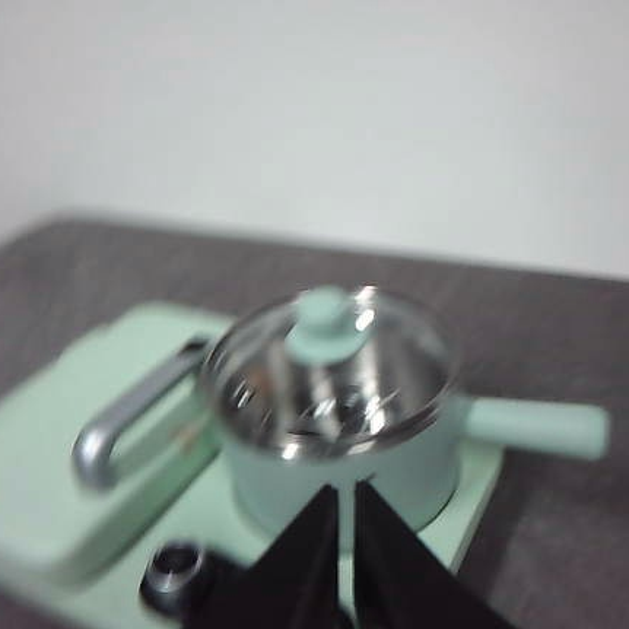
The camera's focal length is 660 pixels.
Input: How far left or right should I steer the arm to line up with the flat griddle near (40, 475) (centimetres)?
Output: left by 19.4
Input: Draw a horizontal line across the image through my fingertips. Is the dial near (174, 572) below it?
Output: yes
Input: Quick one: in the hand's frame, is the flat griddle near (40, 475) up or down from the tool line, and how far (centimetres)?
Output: down by 15.7
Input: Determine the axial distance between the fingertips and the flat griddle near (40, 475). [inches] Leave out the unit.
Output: 10.3
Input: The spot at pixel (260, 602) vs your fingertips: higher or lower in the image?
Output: lower
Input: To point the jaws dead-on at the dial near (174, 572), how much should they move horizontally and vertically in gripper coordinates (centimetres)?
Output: left by 9.4 / down by 17.7
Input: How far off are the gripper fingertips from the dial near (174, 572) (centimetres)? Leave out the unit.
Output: 27.8
